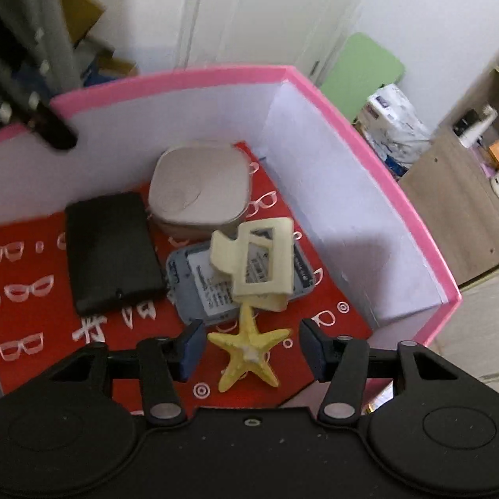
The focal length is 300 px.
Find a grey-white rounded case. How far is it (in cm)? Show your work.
Position in the image: (200, 188)
Edges: (148, 192), (251, 191)
Apparent size = √((251 − 148)² + (192 − 191)²) = 103 px
True size ≈ 7.5 cm
Depth = focal length × true size / apparent size = 300 × 7.5 / 103 = 21.8 cm
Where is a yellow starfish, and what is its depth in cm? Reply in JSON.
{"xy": [247, 349], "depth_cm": 17.0}
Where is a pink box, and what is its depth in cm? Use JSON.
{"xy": [176, 81], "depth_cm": 15.9}
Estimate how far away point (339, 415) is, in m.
0.055
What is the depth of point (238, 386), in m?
0.168
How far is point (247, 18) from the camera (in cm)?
97.2
